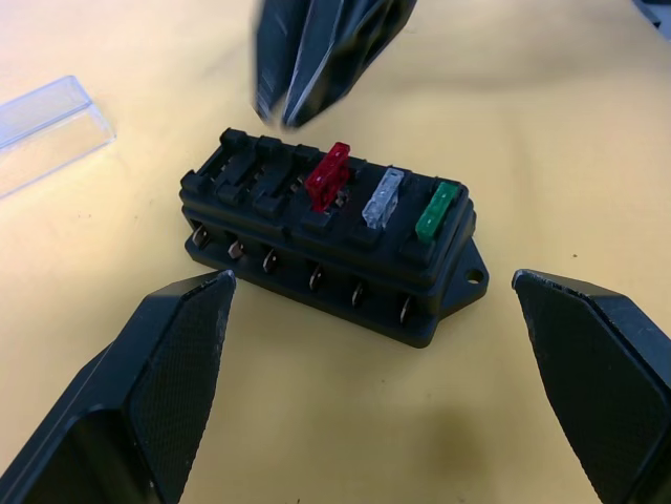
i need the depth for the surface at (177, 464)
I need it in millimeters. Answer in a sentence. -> The depth of the surface at (177, 464) is 68 mm.
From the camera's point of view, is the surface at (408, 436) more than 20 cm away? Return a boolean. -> False
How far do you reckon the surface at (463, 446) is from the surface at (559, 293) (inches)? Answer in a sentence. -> Taking depth into account, the surface at (463, 446) and the surface at (559, 293) are 2.0 in apart.
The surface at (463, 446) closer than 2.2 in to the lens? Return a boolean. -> False
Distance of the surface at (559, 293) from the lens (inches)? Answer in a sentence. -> The distance between the lens and the surface at (559, 293) is 3.2 in.
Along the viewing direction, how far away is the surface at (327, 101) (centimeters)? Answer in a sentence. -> Looking through the camera, the surface at (327, 101) is about 10.6 cm away.
